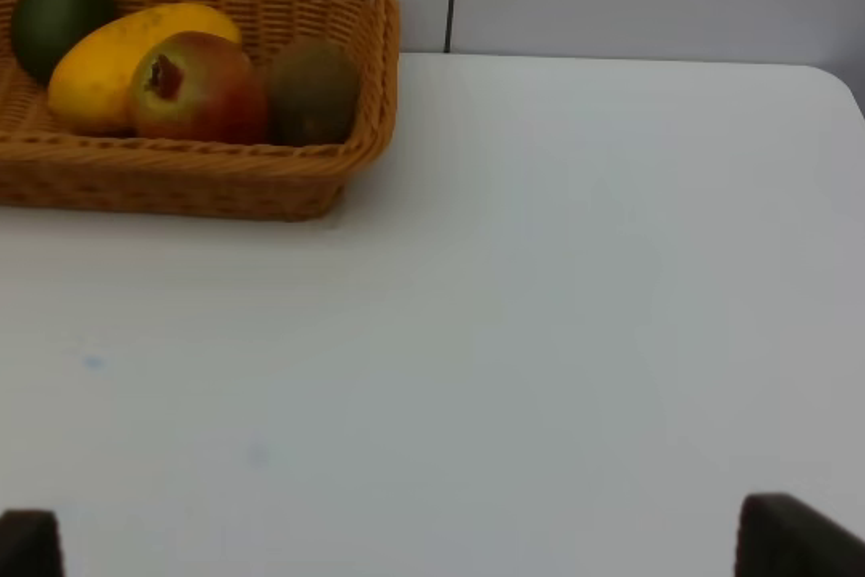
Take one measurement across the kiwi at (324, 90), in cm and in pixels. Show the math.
True size ≈ 5.5 cm
Opposite edges: (268, 95), (361, 87)
Size in the image = √((361 − 268)² + (95 − 87)²) = 93 px
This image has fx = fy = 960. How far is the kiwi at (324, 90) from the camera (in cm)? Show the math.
Depth = focal length × true size / size in the image = 960 × 5.5 / 93 = 56.8 cm
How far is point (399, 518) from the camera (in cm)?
42.7
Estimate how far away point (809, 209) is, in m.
0.58
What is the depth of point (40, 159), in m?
0.49
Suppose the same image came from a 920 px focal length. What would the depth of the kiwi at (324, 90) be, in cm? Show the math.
Depth = focal length × true size / size in the image = 920 × 5.5 / 93 = 54.4 cm
